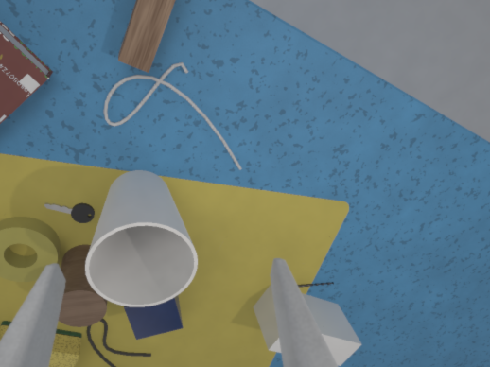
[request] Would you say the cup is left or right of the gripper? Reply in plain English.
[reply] Left for the cup.
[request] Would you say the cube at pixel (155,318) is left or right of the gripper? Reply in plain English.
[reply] Left for the cube at pixel (155,318).
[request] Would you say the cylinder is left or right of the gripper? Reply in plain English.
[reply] Left for the cylinder.
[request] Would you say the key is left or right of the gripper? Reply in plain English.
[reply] Left for the key.
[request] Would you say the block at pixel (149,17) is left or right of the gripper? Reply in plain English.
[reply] Left for the block at pixel (149,17).
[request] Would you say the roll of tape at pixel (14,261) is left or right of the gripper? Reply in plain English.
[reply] Left for the roll of tape.
